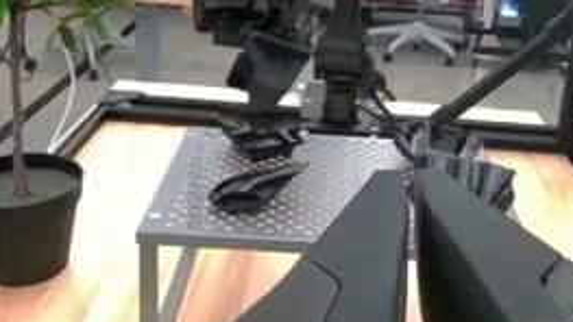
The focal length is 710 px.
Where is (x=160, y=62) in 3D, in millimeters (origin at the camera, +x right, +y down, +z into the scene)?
(-540, -434, 3085)

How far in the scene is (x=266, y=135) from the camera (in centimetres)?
72.0

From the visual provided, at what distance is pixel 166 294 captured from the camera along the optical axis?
2.340 ft

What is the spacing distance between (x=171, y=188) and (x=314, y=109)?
482 mm

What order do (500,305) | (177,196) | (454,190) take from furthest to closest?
(177,196) → (454,190) → (500,305)

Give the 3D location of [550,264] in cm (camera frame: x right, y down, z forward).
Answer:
(2.8, 1.1, 7.3)

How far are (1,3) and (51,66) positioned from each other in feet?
10.824

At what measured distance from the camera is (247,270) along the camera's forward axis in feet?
2.499

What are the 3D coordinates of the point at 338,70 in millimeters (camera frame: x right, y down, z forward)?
(80, -136, 1049)

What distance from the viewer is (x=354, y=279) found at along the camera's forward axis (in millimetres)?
72

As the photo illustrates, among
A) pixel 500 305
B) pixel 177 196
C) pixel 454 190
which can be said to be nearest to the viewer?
pixel 500 305

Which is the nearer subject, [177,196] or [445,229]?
[445,229]

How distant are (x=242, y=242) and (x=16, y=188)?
10.77 inches

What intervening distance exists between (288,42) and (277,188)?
13.4cm

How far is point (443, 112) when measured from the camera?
1086 millimetres

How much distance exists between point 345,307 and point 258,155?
0.628 metres

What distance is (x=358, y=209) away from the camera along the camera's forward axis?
9.0 centimetres

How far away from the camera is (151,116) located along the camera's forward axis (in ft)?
3.673

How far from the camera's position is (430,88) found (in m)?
3.641

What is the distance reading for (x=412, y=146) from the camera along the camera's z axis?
72.3 cm

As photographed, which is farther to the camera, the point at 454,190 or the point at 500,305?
the point at 454,190

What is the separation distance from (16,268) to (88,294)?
0.237ft

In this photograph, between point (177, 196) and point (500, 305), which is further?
point (177, 196)
